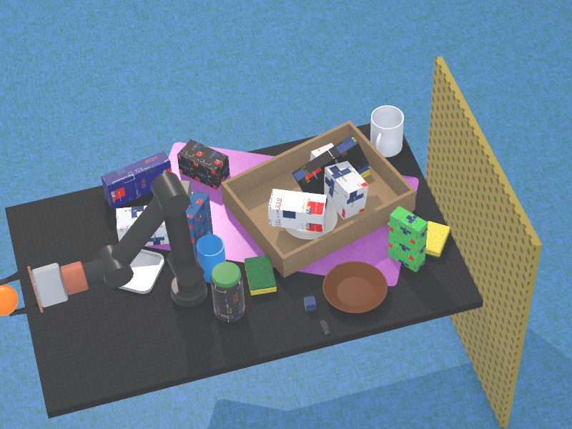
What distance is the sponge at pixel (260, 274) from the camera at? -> It's about 3.35 metres away.
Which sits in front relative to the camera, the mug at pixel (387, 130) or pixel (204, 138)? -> The mug at pixel (387, 130) is nearer the lens.
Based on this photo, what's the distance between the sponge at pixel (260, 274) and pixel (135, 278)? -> Looks like 0.31 metres.
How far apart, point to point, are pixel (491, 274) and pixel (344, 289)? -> Best guess: 0.45 metres.
